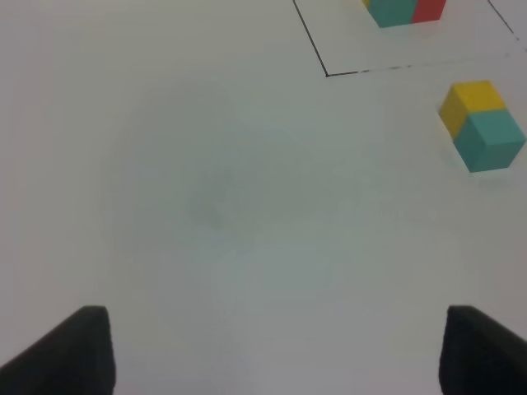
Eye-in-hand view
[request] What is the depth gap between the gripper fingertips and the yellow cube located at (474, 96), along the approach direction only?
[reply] around 0.368 m
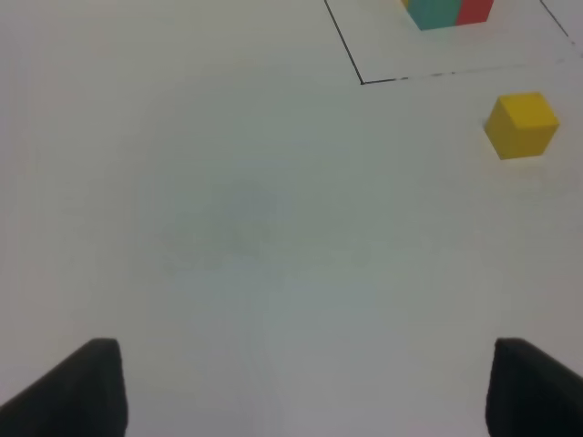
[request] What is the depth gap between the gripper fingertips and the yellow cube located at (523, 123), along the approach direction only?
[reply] around 0.351 m
